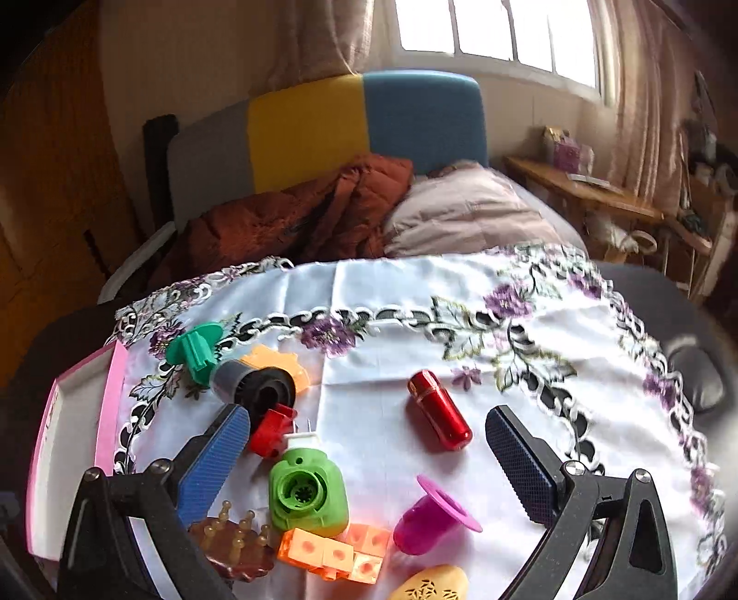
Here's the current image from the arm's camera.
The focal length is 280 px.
Quick one: how much further out is pixel (369, 222) than pixel (443, 373)? (Unit: cm) Digits only. 31.1
Quick one: how much further out is pixel (180, 224) than pixel (175, 468)? (Unit: cm) Digits only. 79.4
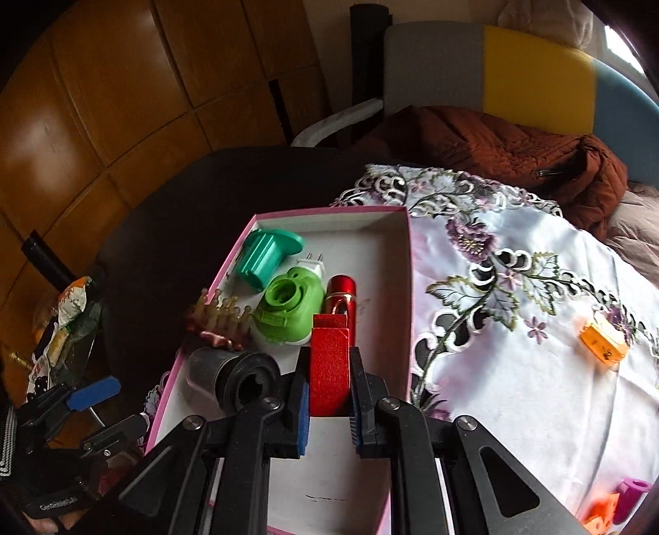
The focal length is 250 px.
Quick one: how much further out is pixel (157, 282) than pixel (213, 319)? (Unit: cm) Digits only. 14.0
Quick one: how much further out is pixel (274, 192) than pixel (117, 354)? (Unit: cm) Digits only. 13.7
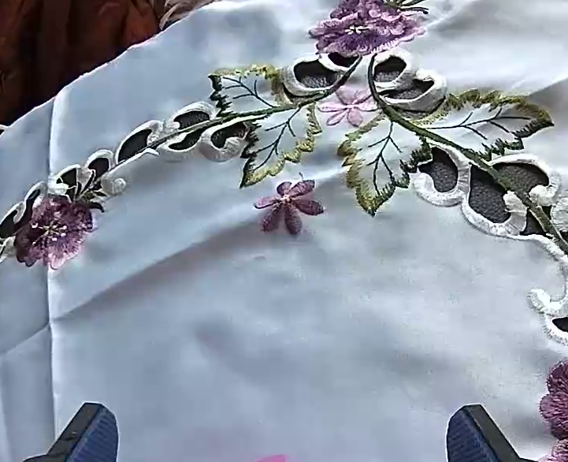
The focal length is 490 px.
Quick one: how much further out is pixel (369, 48) than pixel (560, 76)? (Unit: cm) Digits only. 4.9
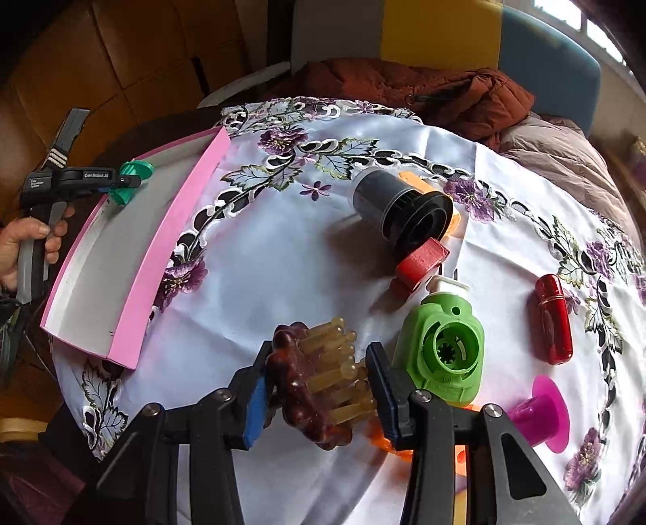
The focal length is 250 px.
Quick one: how much further out is pixel (152, 131) than pixel (342, 151)? (Unit: cm) Digits only. 20.3
